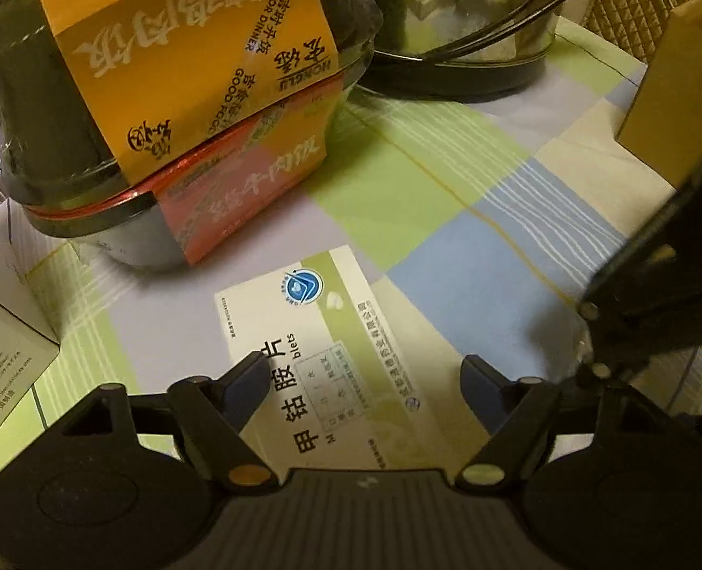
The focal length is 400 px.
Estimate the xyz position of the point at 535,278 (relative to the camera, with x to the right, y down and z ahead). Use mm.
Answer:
(102, -3, 205)

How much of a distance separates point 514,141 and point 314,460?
24.4cm

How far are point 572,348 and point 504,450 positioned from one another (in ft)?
0.480

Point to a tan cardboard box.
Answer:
(697, 93)

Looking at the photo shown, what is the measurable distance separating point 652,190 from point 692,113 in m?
0.071

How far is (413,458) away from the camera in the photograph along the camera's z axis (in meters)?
0.144

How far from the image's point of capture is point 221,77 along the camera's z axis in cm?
12.7

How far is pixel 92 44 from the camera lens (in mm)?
89

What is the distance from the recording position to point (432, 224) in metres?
0.225

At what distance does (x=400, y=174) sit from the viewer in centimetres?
24.4

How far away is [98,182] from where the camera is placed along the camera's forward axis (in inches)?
4.78

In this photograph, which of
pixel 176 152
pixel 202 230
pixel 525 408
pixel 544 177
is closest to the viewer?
pixel 525 408

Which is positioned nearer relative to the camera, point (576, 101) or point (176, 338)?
point (176, 338)

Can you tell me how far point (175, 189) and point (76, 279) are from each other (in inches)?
5.19

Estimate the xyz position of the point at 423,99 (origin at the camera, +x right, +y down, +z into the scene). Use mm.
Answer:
(56, -143, 281)

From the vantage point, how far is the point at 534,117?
270 mm

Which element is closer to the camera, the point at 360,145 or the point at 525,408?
the point at 525,408

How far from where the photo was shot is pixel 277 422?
0.153 meters
